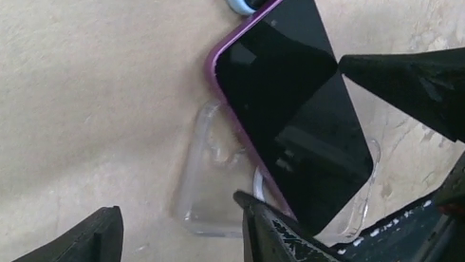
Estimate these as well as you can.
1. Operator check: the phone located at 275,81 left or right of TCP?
Right!
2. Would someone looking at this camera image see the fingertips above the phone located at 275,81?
No.
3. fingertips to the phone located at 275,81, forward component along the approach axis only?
Estimated 0.086 m.
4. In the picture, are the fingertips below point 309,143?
Yes.
